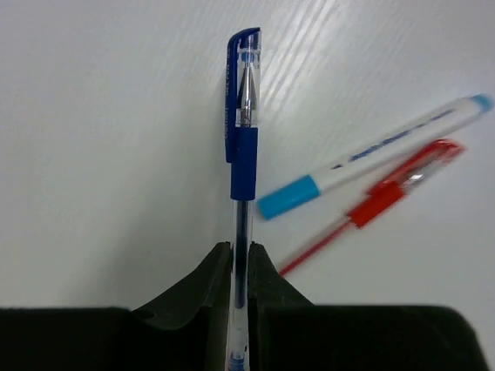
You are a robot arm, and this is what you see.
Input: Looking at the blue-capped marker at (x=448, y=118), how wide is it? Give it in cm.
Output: 1.2 cm.
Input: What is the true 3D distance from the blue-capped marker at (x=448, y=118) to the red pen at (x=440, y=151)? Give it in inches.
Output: 0.7 in.
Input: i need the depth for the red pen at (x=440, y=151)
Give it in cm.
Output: 17.4 cm.
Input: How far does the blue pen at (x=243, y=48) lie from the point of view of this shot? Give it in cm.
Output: 12.3 cm.
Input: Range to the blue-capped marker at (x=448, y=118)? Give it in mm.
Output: 170 mm.
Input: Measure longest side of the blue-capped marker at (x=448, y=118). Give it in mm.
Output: 130 mm.
